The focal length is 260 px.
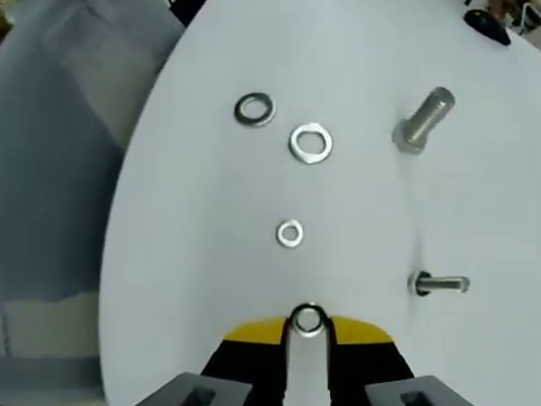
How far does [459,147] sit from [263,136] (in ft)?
0.607

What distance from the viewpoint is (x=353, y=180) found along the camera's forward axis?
188 millimetres

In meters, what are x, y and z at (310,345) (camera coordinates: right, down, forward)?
(0.025, 0.099, 0.157)

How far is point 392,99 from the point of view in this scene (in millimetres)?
208

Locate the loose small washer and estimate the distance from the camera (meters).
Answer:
(289, 233), 0.180 meters

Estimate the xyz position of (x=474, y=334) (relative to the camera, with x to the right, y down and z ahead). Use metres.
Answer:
(0.170, 0.114, 0.144)

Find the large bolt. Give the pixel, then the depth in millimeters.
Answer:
(423, 117), 154 millimeters

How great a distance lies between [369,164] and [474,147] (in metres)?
0.124

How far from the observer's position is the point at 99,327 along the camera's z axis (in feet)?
0.551

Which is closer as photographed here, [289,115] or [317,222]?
[317,222]

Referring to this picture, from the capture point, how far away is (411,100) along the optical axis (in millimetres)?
207

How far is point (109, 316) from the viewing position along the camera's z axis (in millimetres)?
170

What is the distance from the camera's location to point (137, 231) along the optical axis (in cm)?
18.8

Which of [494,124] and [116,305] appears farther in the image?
[494,124]

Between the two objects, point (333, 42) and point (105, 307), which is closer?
point (105, 307)

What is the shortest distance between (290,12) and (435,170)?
251 millimetres

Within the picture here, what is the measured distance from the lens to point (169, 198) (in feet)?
0.635

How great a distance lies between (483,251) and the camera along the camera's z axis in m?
0.163

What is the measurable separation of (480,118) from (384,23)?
169 millimetres

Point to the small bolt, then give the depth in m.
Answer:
[439, 284], 0.128 m
